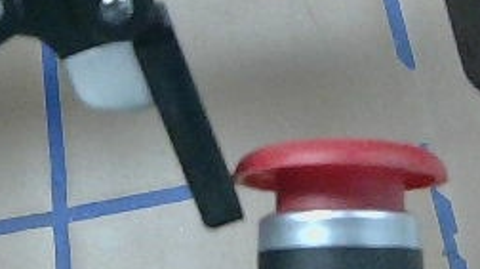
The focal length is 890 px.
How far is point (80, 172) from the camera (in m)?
0.583
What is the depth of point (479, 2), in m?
0.156
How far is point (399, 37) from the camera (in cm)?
59.1
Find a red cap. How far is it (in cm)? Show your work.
Pixel: (341, 170)
Opposite edges: (235, 174), (446, 174)
Size in the image = 446 - 235 = 211 px
Actual size ≈ 3.9 cm
Depth = focal length · actual size / size in the image = 890 · 3.9 / 211 = 16.5 cm
